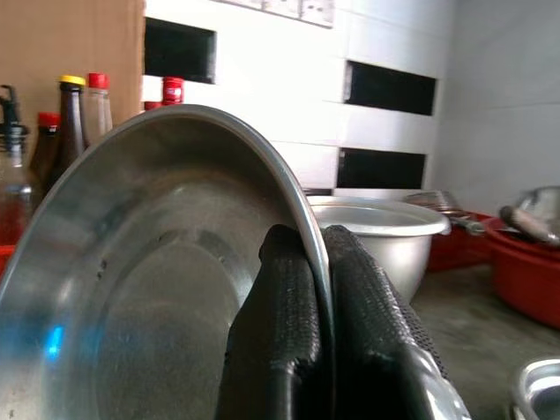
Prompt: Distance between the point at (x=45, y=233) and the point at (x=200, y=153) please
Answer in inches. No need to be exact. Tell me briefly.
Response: Around 3in.

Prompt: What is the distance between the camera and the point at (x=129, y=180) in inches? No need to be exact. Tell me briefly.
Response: The point at (x=129, y=180) sits about 6in away.

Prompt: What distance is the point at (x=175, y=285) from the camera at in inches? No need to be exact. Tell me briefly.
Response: The point at (x=175, y=285) sits about 6in away.

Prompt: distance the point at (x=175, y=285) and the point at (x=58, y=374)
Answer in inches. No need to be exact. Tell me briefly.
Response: Around 3in.

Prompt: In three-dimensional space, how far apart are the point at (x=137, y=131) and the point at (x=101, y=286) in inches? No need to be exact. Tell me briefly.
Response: Somewhere around 3in.

